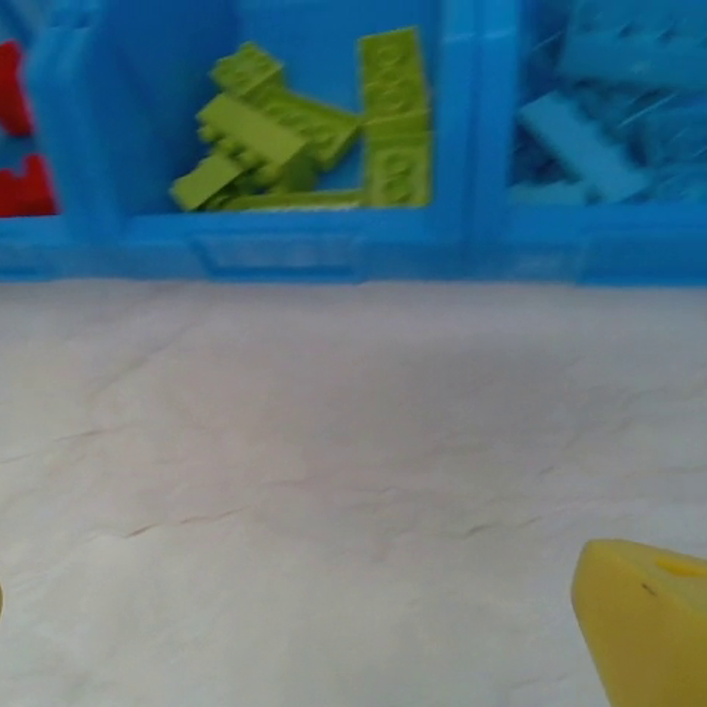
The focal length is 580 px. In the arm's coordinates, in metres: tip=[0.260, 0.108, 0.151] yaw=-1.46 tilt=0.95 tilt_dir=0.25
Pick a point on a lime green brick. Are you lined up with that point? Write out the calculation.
Lime green brick: at (394, 87)
Spot straight below the gripper: (357, 620)
Error right in the image: about 0.038 m
Error up in the image: about 0.242 m
Image right, in the arm's axes = (cos(yaw), sin(yaw)) = (cos(-1.46), sin(-1.46)) = (0.111, -0.994)
Image up, in the arm's axes = (-sin(yaw), cos(yaw)) = (0.994, 0.111)
Move = error right * image right + error up * image up = 0.038 * (0.111, -0.994) + 0.242 * (0.994, 0.111) = (0.245, -0.011) m
New position = tip + move = (0.260, 0.108) + (0.245, -0.011) = (0.505, 0.097) m
Distance to move = sqrt(0.245^2 + (-0.011)^2) = 0.245 m
Lined up (within 0.02 m)? 0.245 >= 0.02, so no
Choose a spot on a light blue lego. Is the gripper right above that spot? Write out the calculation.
Light blue lego: at (570, 136)
Spot straight below the gripper: (357, 620)
Error right in the image: about 0.107 m
Error up in the image: about 0.184 m
Image right, in the arm's axes = (cos(yaw), sin(yaw)) = (cos(-1.46), sin(-1.46)) = (0.111, -0.994)
Image up, in the arm's axes = (-sin(yaw), cos(yaw)) = (0.994, 0.111)
Move = error right * image right + error up * image up = 0.107 * (0.111, -0.994) + 0.184 * (0.994, 0.111) = (0.195, -0.086) m
New position = tip + move = (0.260, 0.108) + (0.195, -0.086) = (0.455, 0.022) m
Distance to move = sqrt(0.195^2 + (-0.086)^2) = 0.213 m
Lined up (within 0.02 m)? 0.213 >= 0.02, so no
